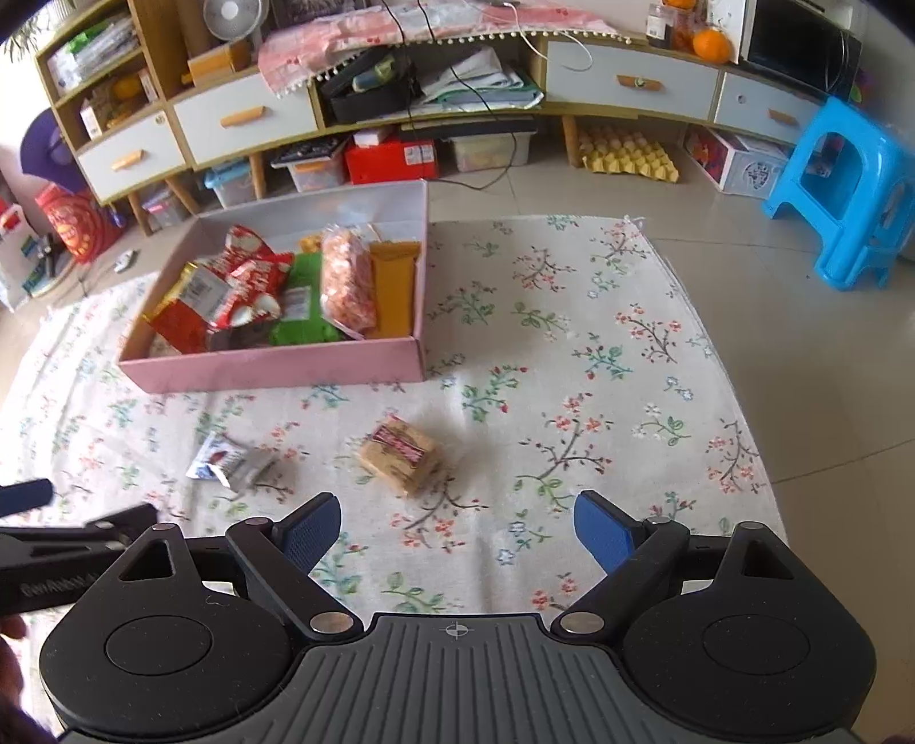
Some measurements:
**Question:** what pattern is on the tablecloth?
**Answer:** It has a print of small flowers and leafy sprigs on a pale background.

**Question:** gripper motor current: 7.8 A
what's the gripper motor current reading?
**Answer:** The gripper motor current is 7.8 A.

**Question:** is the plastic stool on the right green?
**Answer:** No, it's blue.

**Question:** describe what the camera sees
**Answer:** A gripper is over a cloth-covered surface with an open box of packaged items and two small packs lying outside it, with a long cabinet and a plastic stool in the background.

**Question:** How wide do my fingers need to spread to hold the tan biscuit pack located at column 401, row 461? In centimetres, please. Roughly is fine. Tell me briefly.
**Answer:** Somewhere near 4 centimetres.

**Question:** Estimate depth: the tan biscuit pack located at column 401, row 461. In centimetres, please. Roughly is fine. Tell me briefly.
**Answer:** 24 centimetres, roughly.

